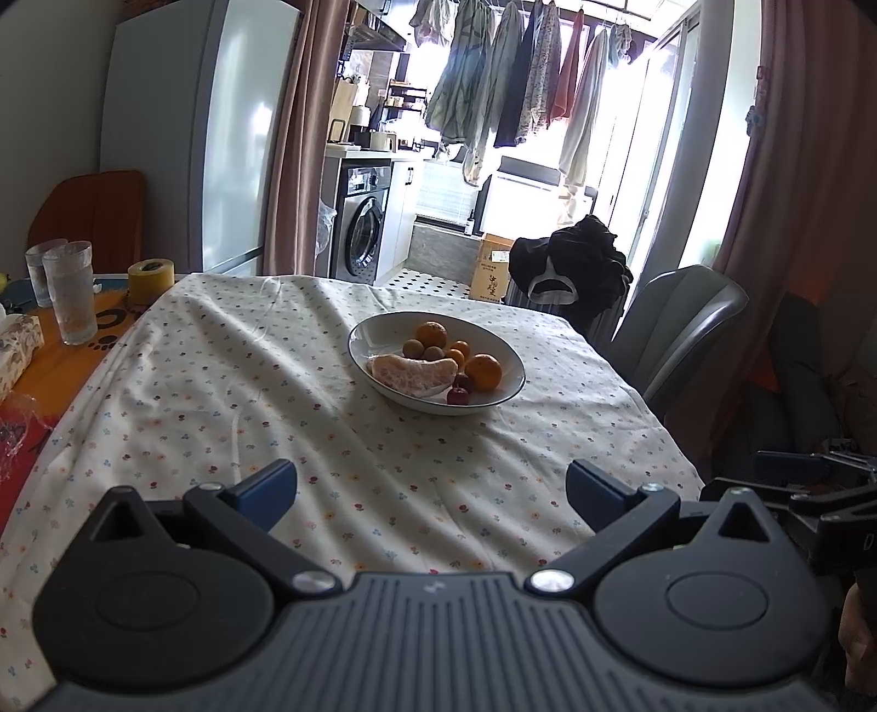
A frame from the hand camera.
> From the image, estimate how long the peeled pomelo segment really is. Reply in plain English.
Maybe 89 mm.
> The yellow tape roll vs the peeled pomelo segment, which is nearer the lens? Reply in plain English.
The peeled pomelo segment, by the look of it.
